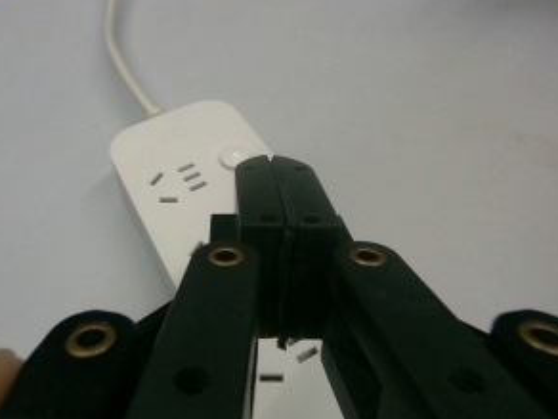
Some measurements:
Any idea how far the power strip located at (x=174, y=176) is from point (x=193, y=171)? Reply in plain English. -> ~0.9 centimeters
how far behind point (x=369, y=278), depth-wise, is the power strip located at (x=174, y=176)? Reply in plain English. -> 11.2 centimeters farther.
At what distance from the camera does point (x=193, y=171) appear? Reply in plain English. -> Somewhere near 18.8 centimeters.
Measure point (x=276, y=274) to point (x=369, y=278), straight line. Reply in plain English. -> Straight line: 2.1 centimeters.
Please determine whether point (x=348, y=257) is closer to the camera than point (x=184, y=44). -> Yes.
